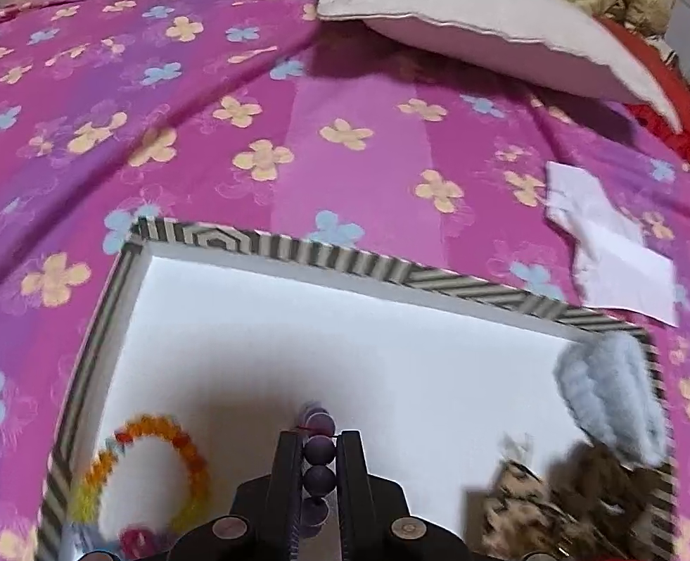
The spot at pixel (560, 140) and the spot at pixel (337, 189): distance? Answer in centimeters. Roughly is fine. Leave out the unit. 25
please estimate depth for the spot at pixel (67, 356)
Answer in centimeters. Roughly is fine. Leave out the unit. 20
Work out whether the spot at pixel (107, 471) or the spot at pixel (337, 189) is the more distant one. spot at pixel (337, 189)
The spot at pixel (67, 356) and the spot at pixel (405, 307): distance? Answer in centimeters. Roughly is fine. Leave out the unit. 19
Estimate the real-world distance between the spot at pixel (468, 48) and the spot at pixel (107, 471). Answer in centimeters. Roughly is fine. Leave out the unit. 43
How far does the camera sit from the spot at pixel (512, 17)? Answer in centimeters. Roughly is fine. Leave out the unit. 33
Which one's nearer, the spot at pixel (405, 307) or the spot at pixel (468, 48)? spot at pixel (405, 307)
